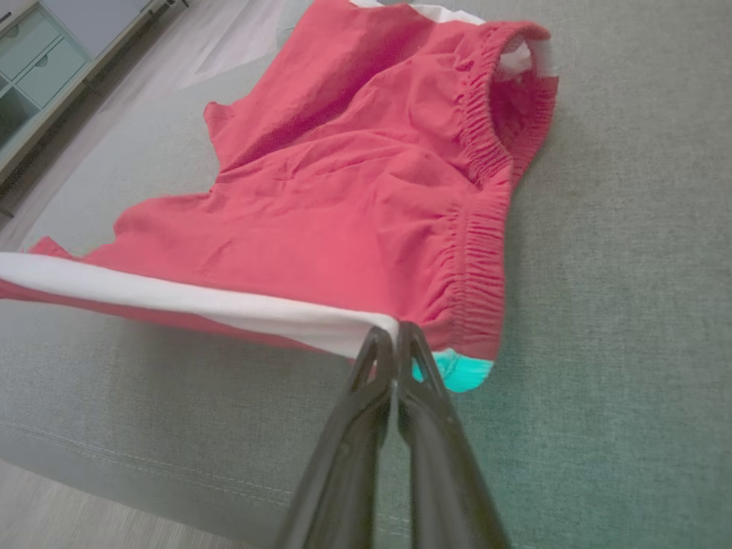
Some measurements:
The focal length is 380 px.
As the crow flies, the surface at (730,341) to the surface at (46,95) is 2681 millimetres.
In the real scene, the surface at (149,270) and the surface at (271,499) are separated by 150 millimetres, point to point.
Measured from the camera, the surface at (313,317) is 128 millimetres away.
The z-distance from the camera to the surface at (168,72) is 2010 millimetres.
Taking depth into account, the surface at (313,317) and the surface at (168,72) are 2358 millimetres apart.
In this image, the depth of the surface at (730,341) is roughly 128 millimetres.
